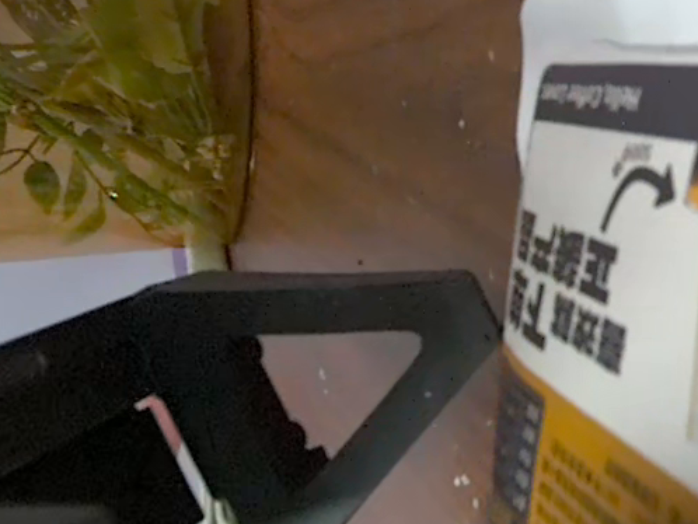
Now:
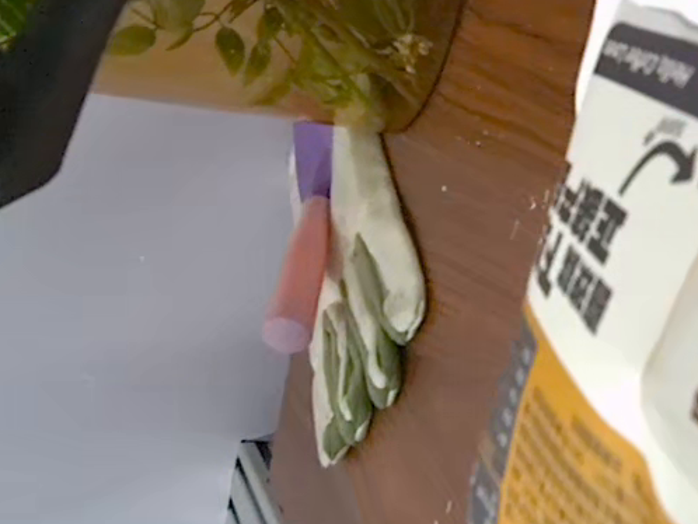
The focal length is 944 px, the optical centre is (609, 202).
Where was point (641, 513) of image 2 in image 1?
moved
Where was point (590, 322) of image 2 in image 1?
moved
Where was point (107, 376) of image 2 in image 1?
out of view
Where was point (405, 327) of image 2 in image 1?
hidden
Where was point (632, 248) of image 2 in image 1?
moved
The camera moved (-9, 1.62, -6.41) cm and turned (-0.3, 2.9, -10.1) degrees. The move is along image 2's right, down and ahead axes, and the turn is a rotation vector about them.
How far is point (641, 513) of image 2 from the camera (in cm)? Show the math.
Same point in image 1: it moved, so can't triangulate
Depth ≈ 9.4 cm
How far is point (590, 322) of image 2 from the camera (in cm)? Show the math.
Same point in image 1: it moved, so can't triangulate
Depth ≈ 11.2 cm
